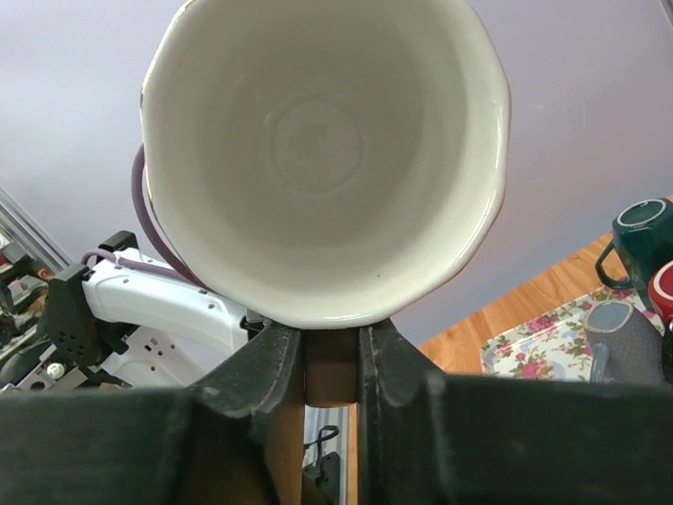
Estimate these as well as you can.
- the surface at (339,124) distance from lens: 12.8 centimetres
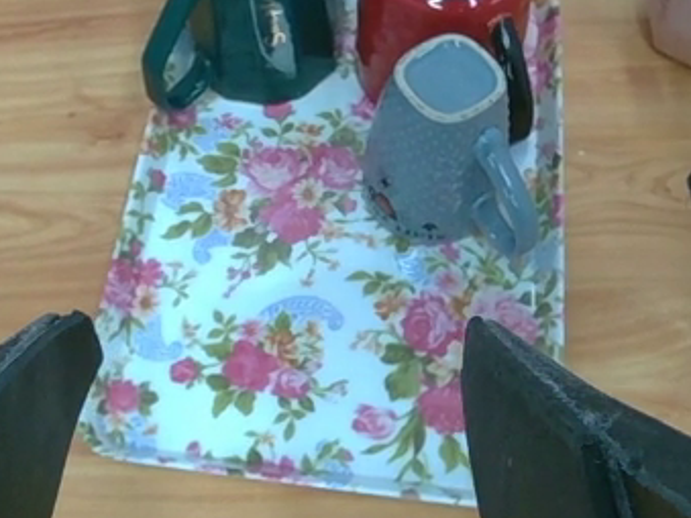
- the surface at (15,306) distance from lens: 43.1 centimetres
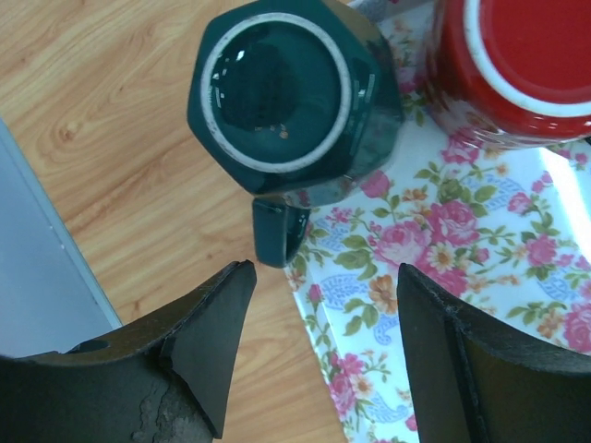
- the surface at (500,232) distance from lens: 21.6 centimetres
